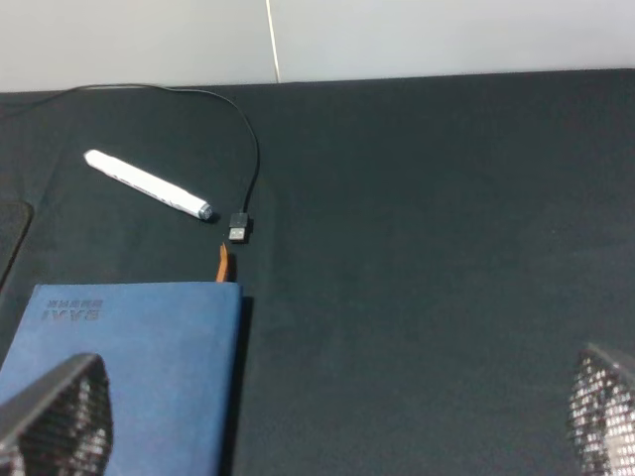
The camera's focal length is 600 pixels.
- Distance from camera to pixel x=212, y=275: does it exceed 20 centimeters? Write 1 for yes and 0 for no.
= 1
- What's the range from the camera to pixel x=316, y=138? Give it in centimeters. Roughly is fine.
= 59
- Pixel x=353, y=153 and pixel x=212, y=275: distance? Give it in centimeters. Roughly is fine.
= 18
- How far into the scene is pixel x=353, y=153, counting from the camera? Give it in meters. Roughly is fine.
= 0.57
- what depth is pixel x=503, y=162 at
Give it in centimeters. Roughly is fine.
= 55
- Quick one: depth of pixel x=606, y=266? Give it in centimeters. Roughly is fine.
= 46
